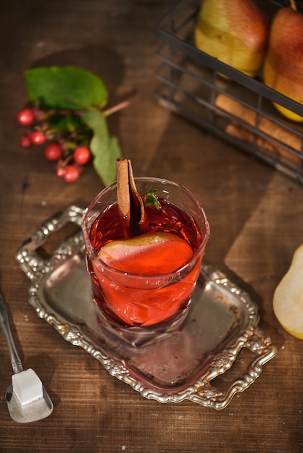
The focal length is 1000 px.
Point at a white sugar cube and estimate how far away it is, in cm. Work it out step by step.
Pixel: (27, 386)
Edges: (21, 372), (32, 401)
Apparent size = sqrt((32 - 21)^2 + (401 - 372)^2) = 31 px
Actual size: about 2.1 cm
Depth = focal length * actual size / apparent size = 1000 * 2.1 / 31 = 67.7 cm
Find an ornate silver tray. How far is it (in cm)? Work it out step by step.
Pixel: (159, 358)
Edges: (16, 256), (257, 375)
Apparent size = sqrt((257 - 16)^2 + (375 - 256)^2) = 269 px
Actual size: about 19.4 cm
Depth = focal length * actual size / apparent size = 1000 * 19.4 / 269 = 72.1 cm
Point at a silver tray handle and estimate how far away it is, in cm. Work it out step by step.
Pixel: (226, 362)
Edges: (197, 402), (270, 339)
Apparent size = sqrt((270 - 197)^2 + (402 - 339)^2) = 96 px
Actual size: about 6.8 cm
Depth = focal length * actual size / apparent size = 1000 * 6.8 / 96 = 70.8 cm
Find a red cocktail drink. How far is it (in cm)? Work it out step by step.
Pixel: (145, 257)
Edges: (129, 327), (162, 179)
Apparent size = sqrt((162 - 129)^2 + (327 - 179)^2) = 152 px
Actual size: about 10.2 cm
Depth = focal length * actual size / apparent size = 1000 * 10.2 / 152 = 67.1 cm
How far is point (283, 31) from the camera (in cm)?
74.9
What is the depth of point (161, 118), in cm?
84.9
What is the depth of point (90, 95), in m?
0.827
